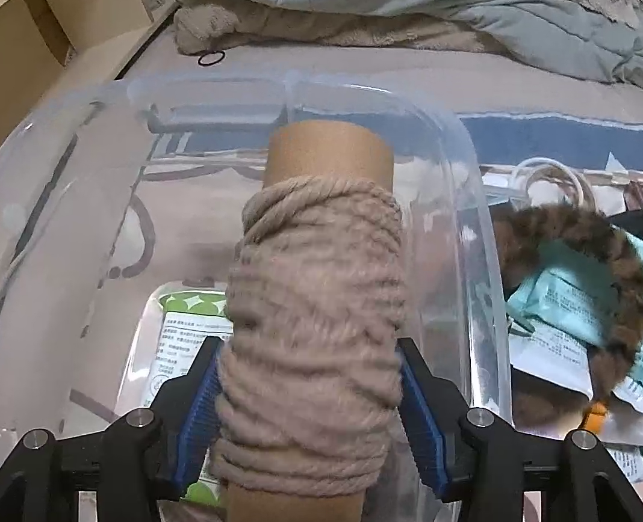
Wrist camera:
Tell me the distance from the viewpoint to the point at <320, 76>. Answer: 17.8 centimeters
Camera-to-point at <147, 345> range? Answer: 30.7 centimeters
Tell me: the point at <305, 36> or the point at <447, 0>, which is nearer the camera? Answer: the point at <447, 0>
